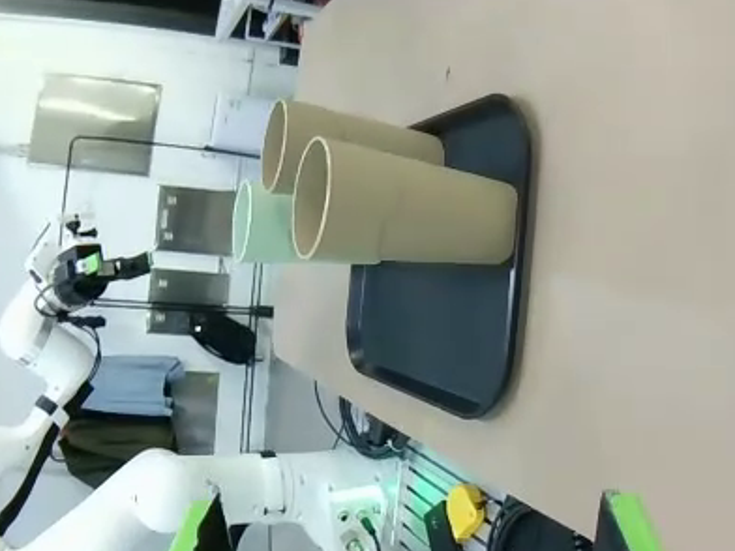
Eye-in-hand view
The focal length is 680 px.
Which lies at the greater depth: the point at [454, 298] or the point at [304, 360]? Answer: the point at [304, 360]
At what distance from the camera does the point at [51, 6] appear? Answer: 399.0 centimetres
Quick one: depth of the point at [25, 342]? Answer: 104.2 centimetres
Is the point at [235, 77] less than 700 centimetres out from the lens? Answer: yes
the point at [64, 437] vs the point at [321, 122], which is further away Answer: the point at [64, 437]
